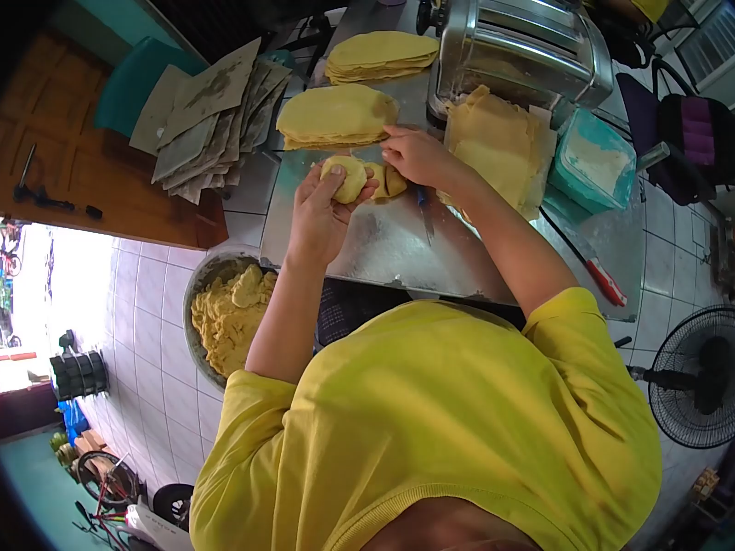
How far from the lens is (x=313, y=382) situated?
0.23 meters

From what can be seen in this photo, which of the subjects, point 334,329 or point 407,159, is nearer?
point 407,159

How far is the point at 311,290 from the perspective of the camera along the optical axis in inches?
12.54

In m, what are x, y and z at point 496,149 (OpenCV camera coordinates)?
(0.178, -0.181, 0.341)

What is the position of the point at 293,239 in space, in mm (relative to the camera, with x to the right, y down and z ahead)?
(-80, -38, 295)

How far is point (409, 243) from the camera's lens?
1.375 ft

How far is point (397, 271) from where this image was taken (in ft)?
1.37

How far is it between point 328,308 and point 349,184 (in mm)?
292

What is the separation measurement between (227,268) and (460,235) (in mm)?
640

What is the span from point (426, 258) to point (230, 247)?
1.718ft

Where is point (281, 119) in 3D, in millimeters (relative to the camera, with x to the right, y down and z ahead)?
(-155, -269, 419)

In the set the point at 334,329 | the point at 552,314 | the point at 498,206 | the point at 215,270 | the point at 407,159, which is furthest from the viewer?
the point at 215,270

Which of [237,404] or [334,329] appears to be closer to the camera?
[237,404]

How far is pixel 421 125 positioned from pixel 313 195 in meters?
0.27

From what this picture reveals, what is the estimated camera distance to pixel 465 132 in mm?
348

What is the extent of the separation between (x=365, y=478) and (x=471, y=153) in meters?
0.40

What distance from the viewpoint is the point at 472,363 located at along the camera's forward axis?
0.21m

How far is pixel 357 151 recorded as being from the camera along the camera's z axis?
0.44 m

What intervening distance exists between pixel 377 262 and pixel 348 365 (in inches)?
8.42

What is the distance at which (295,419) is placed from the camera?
19.2cm

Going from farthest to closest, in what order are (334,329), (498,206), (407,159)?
(334,329) → (407,159) → (498,206)

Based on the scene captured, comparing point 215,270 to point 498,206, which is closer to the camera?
point 498,206

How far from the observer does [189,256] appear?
117.9cm
